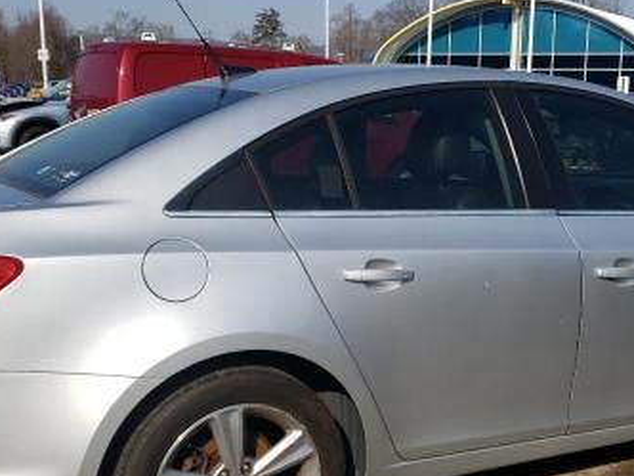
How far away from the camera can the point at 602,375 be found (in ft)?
10.8

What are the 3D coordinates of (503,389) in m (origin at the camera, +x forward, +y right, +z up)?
(3.11, 0.62, -0.50)

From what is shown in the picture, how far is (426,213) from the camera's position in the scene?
3.04 meters

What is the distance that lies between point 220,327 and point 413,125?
1.03 metres

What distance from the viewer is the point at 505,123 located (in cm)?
329

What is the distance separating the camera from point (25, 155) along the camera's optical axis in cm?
353

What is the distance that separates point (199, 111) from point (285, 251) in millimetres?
630

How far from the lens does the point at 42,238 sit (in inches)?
102

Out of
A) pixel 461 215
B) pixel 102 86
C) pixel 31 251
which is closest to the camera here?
pixel 31 251

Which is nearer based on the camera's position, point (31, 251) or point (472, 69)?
point (31, 251)

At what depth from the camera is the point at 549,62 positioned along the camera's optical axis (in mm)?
46184

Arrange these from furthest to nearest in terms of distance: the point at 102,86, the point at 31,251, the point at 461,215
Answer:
the point at 102,86 → the point at 461,215 → the point at 31,251

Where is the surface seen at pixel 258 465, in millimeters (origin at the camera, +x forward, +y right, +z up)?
(2787, -173, -674)

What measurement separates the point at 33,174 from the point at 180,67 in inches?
277

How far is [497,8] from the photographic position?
45.1m

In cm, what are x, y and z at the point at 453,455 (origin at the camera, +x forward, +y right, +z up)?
(311, 46, -73)

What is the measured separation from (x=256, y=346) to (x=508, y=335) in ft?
2.93

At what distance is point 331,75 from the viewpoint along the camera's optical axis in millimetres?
3302

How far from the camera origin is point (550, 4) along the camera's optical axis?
44345 mm

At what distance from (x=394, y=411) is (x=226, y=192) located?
33.9 inches

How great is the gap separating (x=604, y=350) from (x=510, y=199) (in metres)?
0.64

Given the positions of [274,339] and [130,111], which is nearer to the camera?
[274,339]
